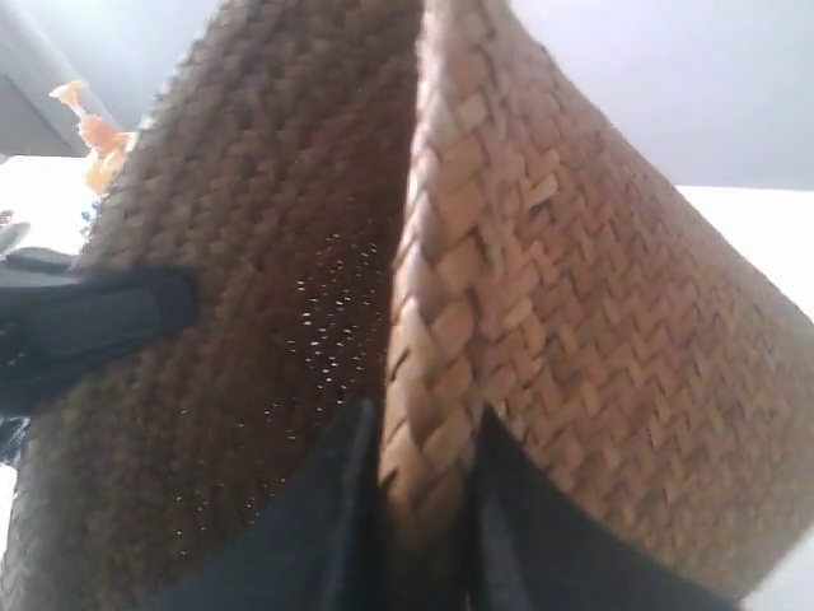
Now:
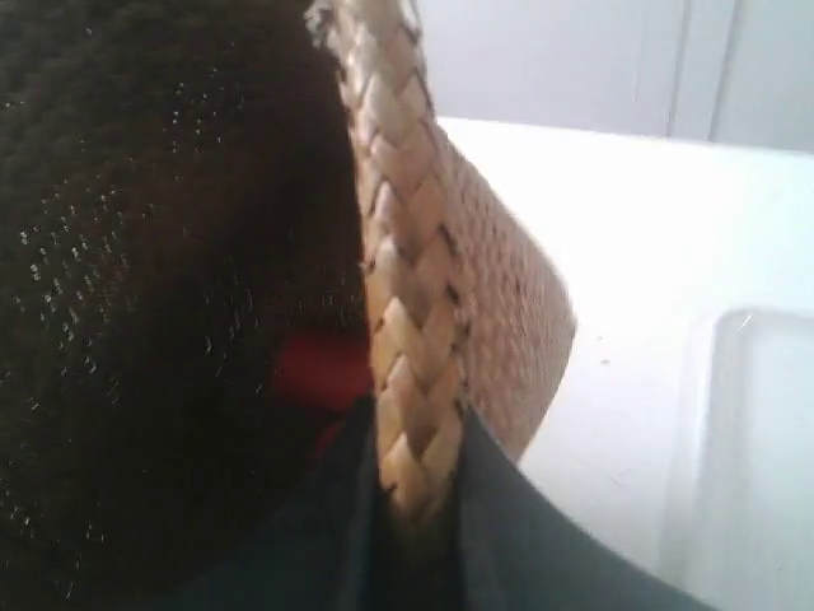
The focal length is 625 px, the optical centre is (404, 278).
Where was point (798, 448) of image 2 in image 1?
out of view
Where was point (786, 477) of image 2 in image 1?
out of view
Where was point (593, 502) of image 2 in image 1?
out of view
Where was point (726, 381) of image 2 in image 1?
out of view
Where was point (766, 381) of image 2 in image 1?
out of view
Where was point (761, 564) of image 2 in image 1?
out of view
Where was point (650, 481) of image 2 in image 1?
out of view
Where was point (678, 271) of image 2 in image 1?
out of view
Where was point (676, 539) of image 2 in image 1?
out of view
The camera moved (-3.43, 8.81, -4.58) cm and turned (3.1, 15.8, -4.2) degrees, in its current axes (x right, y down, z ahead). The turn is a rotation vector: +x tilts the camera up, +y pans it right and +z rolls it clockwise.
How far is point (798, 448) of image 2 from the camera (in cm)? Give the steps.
Match in image 1: out of view, so can't triangulate
Estimated depth ~ 37.2 cm
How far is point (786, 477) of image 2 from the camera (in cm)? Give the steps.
Match in image 1: out of view, so can't triangulate
Estimated depth ~ 35.9 cm
